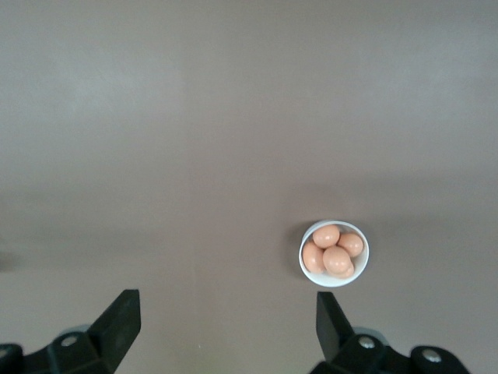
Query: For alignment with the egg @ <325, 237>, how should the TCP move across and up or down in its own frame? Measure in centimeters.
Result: 13.7cm to the right, 6.0cm down
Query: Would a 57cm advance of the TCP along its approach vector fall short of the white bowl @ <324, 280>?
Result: no
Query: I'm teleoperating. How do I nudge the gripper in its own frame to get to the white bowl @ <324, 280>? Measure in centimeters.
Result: 14.1cm to the right, 14.0cm down, 34.2cm forward
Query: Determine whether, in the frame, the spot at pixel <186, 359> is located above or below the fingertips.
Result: below
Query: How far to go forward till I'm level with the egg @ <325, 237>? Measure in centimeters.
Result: approximately 32.8cm
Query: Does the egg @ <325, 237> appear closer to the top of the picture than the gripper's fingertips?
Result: yes
